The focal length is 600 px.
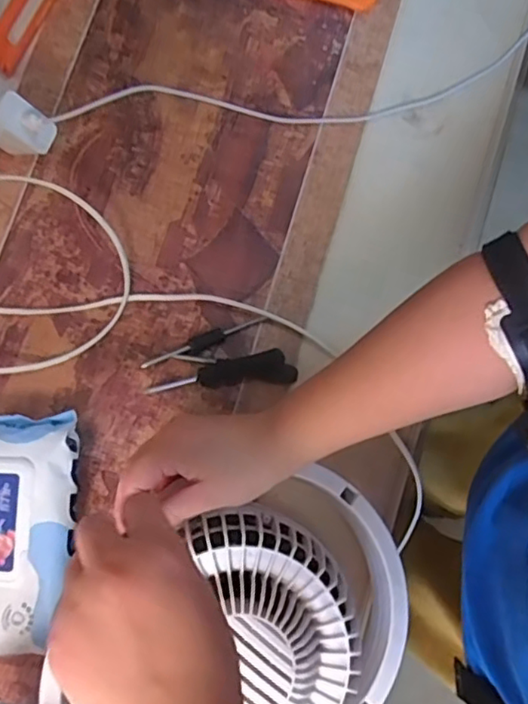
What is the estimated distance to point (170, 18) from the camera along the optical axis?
2.042 feet

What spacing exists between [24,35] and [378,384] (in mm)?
530

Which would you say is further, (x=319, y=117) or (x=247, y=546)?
(x=319, y=117)

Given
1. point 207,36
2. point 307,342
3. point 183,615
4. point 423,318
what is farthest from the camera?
point 207,36

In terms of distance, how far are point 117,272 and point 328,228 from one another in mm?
205

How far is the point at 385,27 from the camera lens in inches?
24.28

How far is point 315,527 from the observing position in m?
0.567

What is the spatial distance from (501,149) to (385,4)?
0.194 m

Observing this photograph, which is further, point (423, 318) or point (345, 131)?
point (345, 131)

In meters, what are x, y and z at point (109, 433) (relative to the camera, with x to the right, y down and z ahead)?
(-0.139, 0.073, 0.545)

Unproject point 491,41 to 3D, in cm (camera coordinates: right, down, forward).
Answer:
(24.7, -33.7, 64.6)

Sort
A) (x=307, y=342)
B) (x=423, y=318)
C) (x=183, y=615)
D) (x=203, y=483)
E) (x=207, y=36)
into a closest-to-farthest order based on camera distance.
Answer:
(x=183, y=615) → (x=423, y=318) → (x=203, y=483) → (x=307, y=342) → (x=207, y=36)

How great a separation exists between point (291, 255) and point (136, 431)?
217mm

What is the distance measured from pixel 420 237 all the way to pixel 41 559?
43.8 cm

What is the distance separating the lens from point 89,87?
23.89 inches

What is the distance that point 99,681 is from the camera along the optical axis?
25.3 cm

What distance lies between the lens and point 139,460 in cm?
38.8

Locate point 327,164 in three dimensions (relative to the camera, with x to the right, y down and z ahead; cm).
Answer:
(6.2, -18.4, 58.5)

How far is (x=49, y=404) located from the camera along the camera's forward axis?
549 mm

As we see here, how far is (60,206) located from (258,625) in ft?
1.375

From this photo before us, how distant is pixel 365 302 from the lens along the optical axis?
1.863 ft

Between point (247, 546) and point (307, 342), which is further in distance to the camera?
point (307, 342)

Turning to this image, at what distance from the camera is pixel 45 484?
0.483 m
